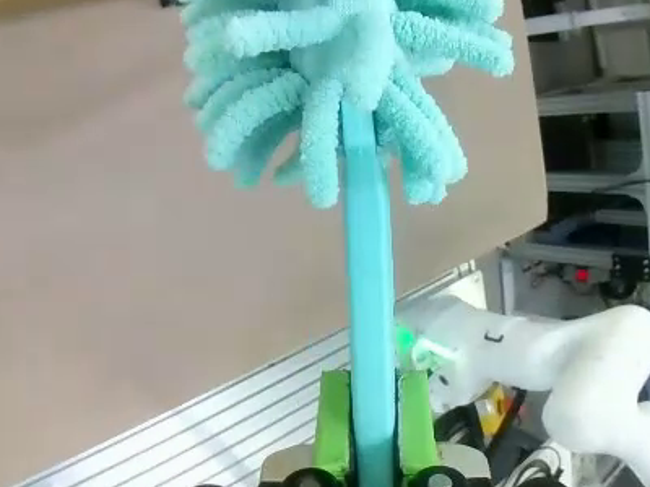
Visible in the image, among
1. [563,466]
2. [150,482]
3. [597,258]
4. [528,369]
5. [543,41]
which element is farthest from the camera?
[543,41]

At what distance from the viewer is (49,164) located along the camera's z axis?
52.2cm

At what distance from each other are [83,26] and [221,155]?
0.50m

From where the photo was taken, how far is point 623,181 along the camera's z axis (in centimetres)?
171.6

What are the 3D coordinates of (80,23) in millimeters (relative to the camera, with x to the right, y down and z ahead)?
(-243, -216, 521)

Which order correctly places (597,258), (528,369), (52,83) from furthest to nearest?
(597,258)
(528,369)
(52,83)

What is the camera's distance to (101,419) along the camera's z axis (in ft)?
1.88

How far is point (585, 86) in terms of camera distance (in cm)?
239.0

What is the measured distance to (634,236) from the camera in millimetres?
2247

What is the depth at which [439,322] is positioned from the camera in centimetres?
98.4

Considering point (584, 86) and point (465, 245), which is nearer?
point (465, 245)

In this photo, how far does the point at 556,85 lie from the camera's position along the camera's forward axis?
239.8cm

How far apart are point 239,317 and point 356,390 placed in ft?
1.81

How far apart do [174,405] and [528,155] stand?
683 millimetres

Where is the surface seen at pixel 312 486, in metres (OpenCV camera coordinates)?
(-0.003, 0.045, 0.103)

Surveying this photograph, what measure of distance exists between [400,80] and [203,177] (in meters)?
0.53

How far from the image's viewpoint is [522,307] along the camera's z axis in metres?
2.44

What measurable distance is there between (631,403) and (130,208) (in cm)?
69.3

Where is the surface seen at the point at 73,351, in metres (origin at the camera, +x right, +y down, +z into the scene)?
(-0.254, 0.107, 0.553)

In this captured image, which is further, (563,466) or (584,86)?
(584,86)

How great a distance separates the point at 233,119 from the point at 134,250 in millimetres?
501

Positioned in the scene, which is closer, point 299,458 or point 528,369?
point 299,458

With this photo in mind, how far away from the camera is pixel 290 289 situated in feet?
2.29
